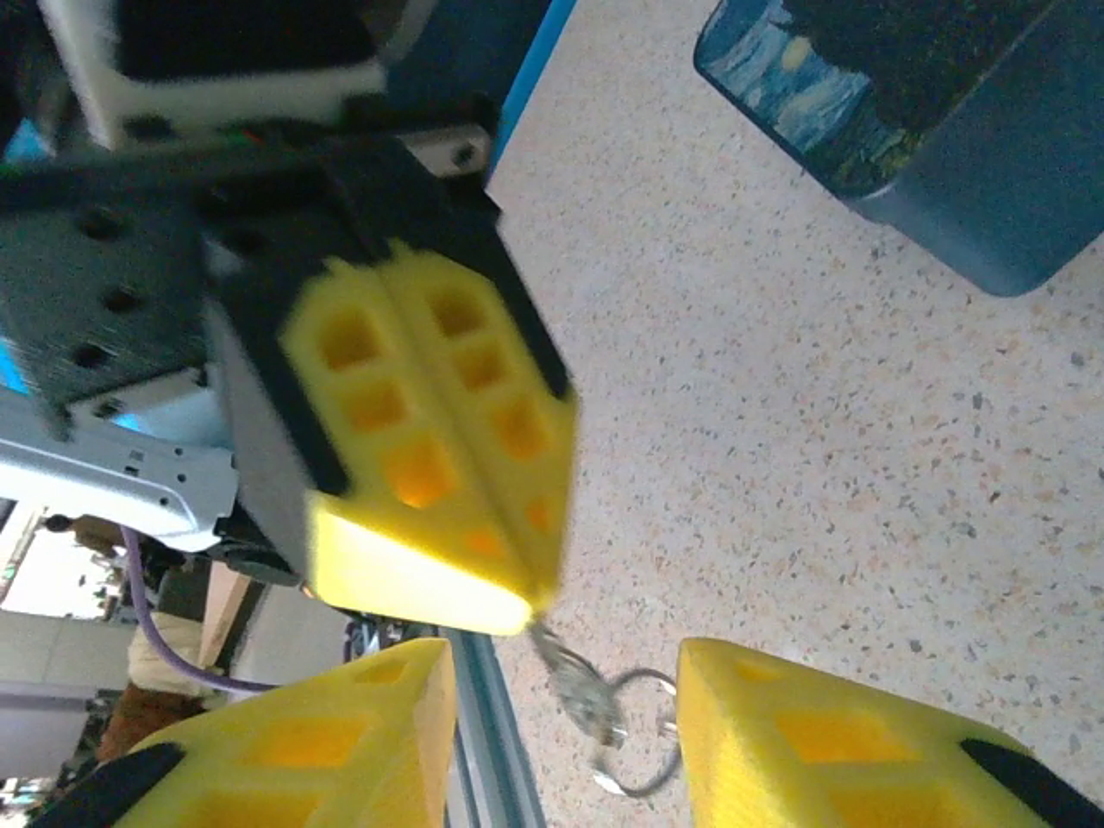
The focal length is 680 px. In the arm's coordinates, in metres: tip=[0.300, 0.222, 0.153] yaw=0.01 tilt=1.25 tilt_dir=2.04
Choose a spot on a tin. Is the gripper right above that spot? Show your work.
Tin: at (897, 104)
Going straight down, the gripper lands at: (1034, 738)
Gap right in the image: about 0.048 m (measured parallel to the ground, though from here the point appears left of the landing spot)
Gap up in the image: about 0.129 m
Image right, in the arm's axes = (cos(yaw), sin(yaw)) = (cos(0.01), sin(0.01)) = (1.000, 0.010)
Image up, in the arm's axes = (-sin(yaw), cos(yaw)) = (-0.010, 1.000)
Move = gap right * image right + gap up * image up = 0.048 * (1.000, 0.010) + 0.129 * (-0.010, 1.000) = (0.047, 0.129) m
New position = tip + move = (0.300, 0.222) + (0.047, 0.129) = (0.347, 0.351) m
Length of the move = sqrt(0.047^2 + 0.129^2) = 0.137 m
Lined up (within 0.02 m)? 0.137 >= 0.02, so no
